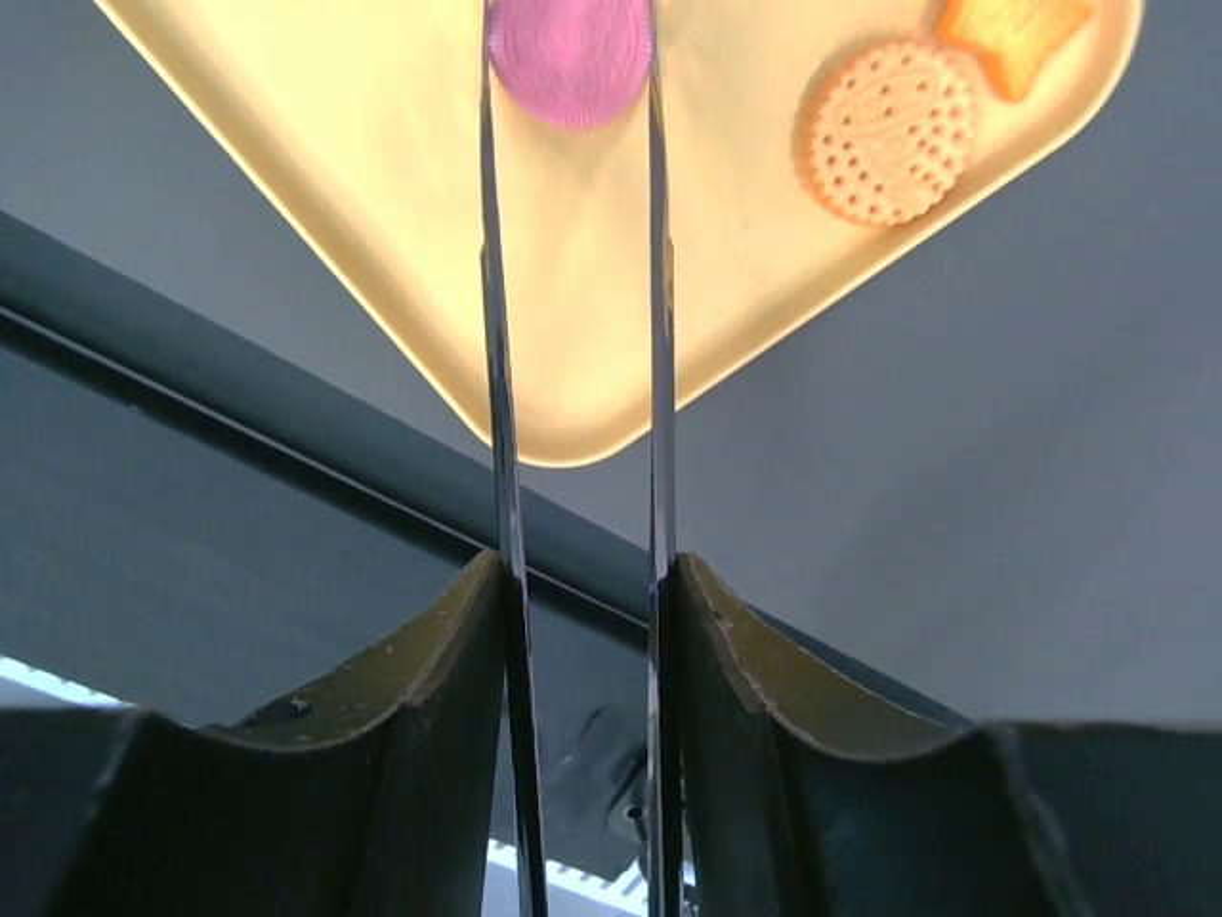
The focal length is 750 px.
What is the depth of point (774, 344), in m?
0.243
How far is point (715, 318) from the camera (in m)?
0.236
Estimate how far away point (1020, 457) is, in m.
0.264
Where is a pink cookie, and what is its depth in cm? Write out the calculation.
Location: (569, 58)
Opposite edges: (493, 63), (648, 63)
Apparent size = 648 − 493 = 155 px
Physical size ≈ 4.2 cm
Distance = focal length × physical size ÷ apparent size = 750 × 4.2 ÷ 155 = 20.3 cm
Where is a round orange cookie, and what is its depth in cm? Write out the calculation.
Location: (888, 125)
Opposite edges: (830, 79), (947, 188)
Apparent size = √((947 − 830)² + (188 − 79)²) = 160 px
Physical size ≈ 4.6 cm
Distance = focal length × physical size ÷ apparent size = 750 × 4.6 ÷ 160 = 21.6 cm
